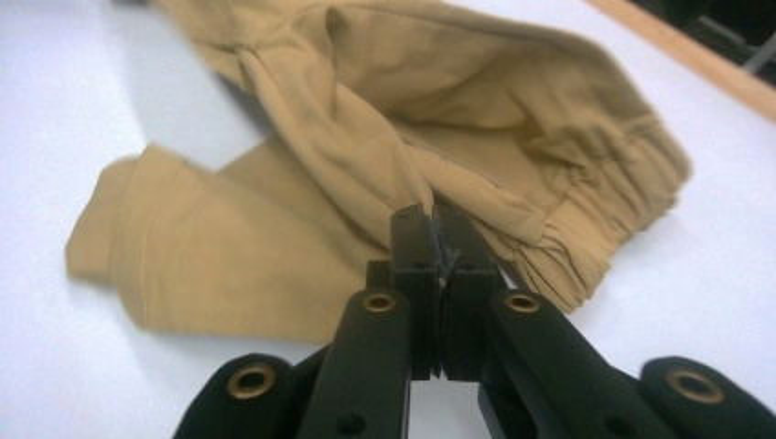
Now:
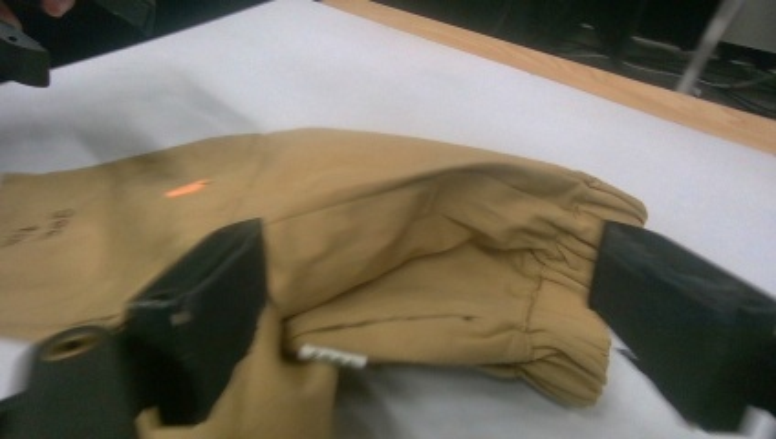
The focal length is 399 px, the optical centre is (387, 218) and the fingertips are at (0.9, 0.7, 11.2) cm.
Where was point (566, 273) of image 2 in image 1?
[592, 199]
